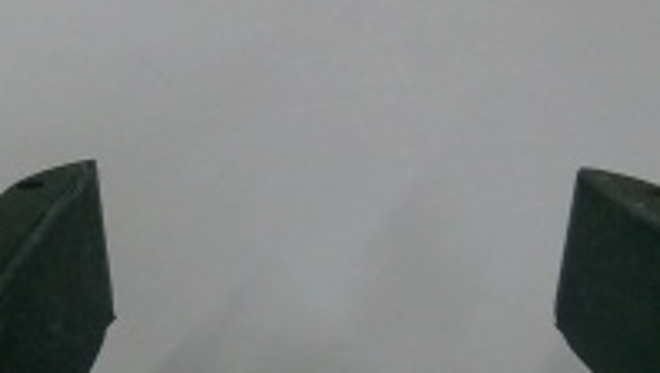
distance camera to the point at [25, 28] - 172mm
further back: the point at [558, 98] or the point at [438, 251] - The point at [558, 98]
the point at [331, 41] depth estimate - 177mm
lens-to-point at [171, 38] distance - 174mm
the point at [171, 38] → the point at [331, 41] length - 38mm
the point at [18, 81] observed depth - 163mm
